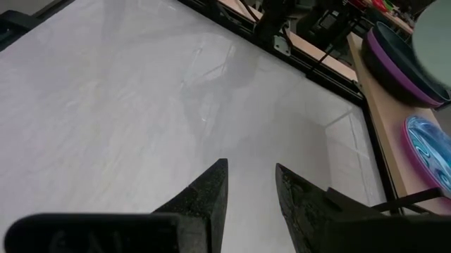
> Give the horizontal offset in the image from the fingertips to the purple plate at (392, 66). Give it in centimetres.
26.5 cm right.
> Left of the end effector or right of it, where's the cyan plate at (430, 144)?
Right.
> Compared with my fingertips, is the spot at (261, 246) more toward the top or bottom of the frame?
Bottom.
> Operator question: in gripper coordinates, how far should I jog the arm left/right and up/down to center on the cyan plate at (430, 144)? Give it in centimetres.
30.0 cm right, 8.8 cm down.
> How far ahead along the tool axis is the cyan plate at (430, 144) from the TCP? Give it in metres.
Approximately 0.219 m.
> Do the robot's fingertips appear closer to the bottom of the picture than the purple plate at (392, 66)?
Yes.
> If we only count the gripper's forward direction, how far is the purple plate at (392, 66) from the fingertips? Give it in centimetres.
Approximately 29.3 cm.
